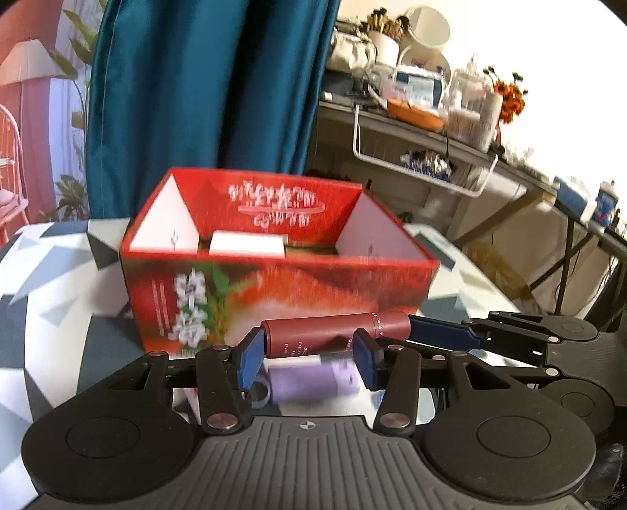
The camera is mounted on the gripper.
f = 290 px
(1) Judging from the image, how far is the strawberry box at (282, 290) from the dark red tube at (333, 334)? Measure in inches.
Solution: 4.0 in.
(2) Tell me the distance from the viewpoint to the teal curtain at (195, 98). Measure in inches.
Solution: 15.1 in.
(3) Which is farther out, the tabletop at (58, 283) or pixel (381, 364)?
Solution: The tabletop at (58, 283).
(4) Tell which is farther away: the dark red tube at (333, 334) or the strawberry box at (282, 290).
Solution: The strawberry box.
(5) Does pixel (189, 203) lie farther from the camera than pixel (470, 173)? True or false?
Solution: False.
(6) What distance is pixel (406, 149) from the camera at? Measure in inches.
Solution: 28.2 in.
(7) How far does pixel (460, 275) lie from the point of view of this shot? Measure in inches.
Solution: 21.5 in.
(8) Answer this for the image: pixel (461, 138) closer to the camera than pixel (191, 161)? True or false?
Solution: False.
